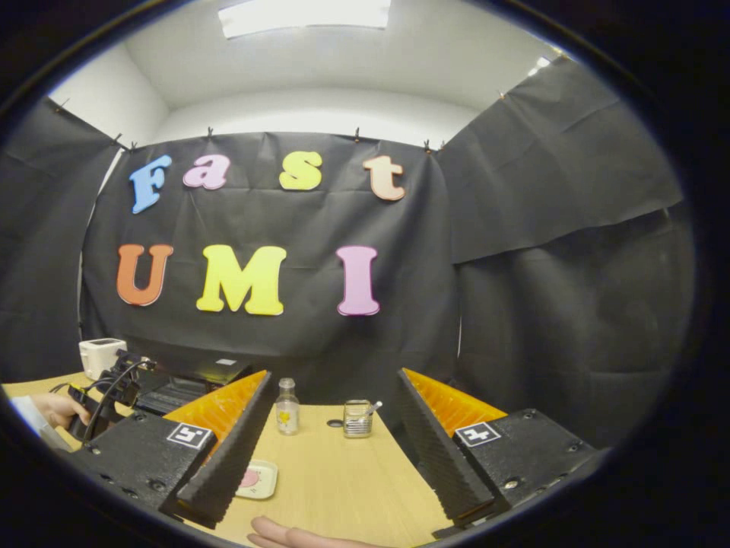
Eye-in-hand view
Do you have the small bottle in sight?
Yes.
